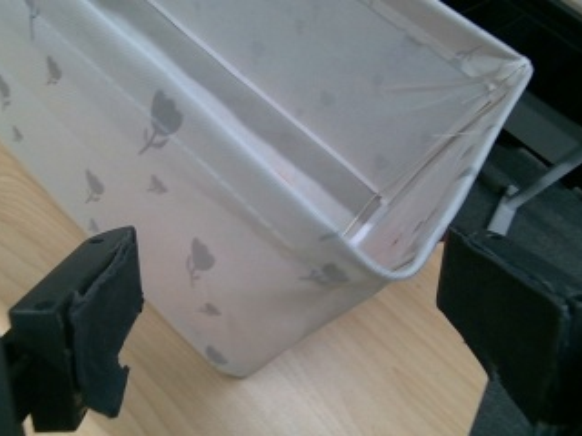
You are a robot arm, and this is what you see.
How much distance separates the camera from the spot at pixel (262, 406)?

approximately 11.5 inches

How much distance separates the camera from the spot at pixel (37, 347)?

approximately 2.3 inches

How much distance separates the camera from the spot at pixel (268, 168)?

approximately 6.1 inches

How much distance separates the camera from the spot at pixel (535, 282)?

approximately 2.8 inches

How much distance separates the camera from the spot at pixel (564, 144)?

approximately 59.6 inches

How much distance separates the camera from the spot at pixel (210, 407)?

approximately 10.9 inches

